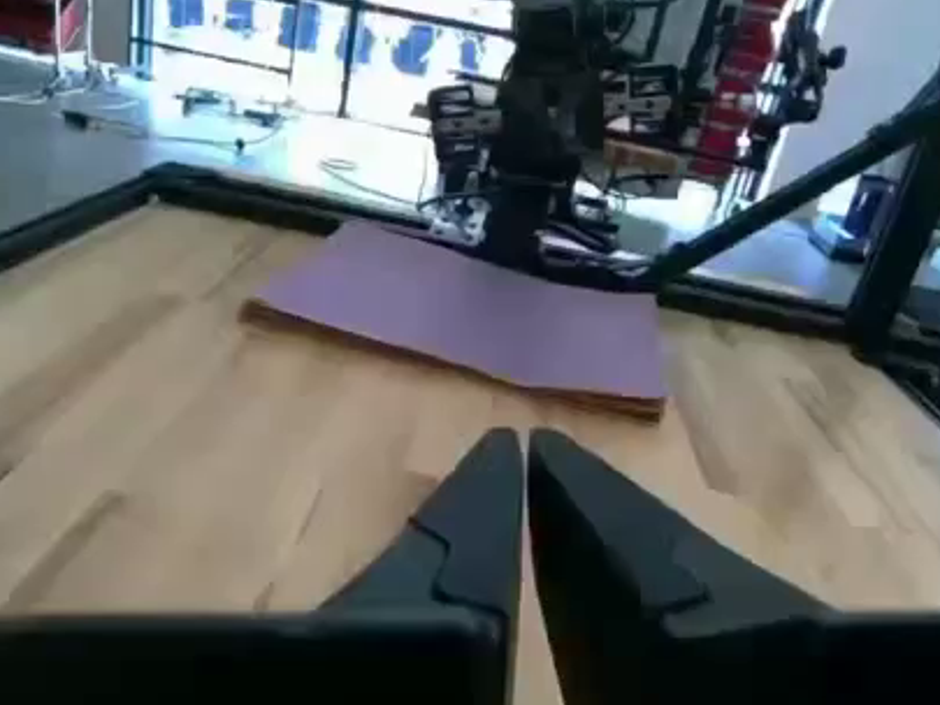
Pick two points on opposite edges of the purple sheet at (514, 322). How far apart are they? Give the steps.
True size ≈ 31.1 cm
Opposite edges: (295, 268), (660, 359)
Size in the image = sqrt((660 - 295)^2 + (359 - 268)^2) = 376 px
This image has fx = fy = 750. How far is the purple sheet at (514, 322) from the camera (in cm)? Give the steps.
Distance = focal length * true size / size in the image = 750 * 31.1 / 376 = 62.0 cm
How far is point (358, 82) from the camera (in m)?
4.01
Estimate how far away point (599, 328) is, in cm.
64.1
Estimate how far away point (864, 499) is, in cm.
49.1
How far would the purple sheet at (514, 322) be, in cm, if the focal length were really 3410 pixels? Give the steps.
Distance = focal length * true size / size in the image = 3410 * 31.1 / 376 = 282.1 cm
